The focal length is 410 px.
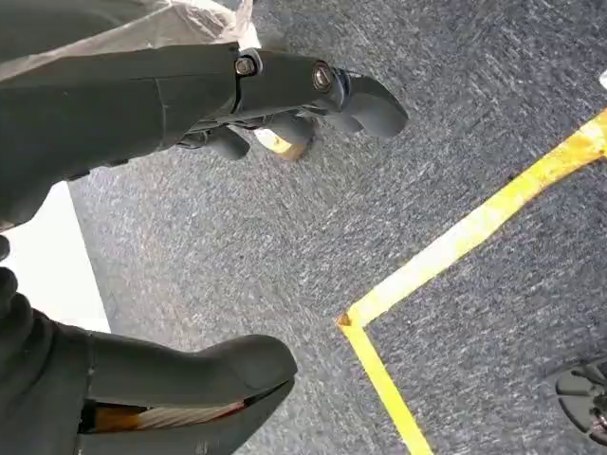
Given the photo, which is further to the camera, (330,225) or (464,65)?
(330,225)

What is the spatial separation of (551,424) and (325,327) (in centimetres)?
37.7

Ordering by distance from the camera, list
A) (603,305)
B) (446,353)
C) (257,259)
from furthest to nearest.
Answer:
1. (257,259)
2. (446,353)
3. (603,305)

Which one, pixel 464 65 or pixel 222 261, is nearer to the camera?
pixel 464 65

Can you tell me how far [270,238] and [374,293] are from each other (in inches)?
10.36

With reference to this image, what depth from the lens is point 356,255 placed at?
0.719 metres

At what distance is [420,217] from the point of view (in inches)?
25.00

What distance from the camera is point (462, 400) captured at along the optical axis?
60.9 centimetres

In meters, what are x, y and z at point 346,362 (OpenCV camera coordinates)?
(0.078, 0.248, 0.747)

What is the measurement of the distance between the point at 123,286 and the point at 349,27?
1064mm

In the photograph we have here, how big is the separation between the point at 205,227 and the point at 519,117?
2.357 ft

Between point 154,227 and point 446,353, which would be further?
point 154,227

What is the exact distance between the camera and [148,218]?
3.896 feet

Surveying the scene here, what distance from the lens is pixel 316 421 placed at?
0.805 m

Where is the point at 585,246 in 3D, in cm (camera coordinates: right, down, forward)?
(33.9, 2.3, 49.7)

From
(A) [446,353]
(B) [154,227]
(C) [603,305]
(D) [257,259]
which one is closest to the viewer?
(C) [603,305]

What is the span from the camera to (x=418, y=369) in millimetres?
654

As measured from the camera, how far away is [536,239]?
532mm

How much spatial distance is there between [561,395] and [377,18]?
60.5 cm

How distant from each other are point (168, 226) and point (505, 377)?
0.880 metres

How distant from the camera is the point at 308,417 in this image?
0.818 meters

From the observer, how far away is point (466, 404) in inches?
23.83

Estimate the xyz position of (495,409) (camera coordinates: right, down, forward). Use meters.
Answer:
(0.270, 0.257, 0.578)
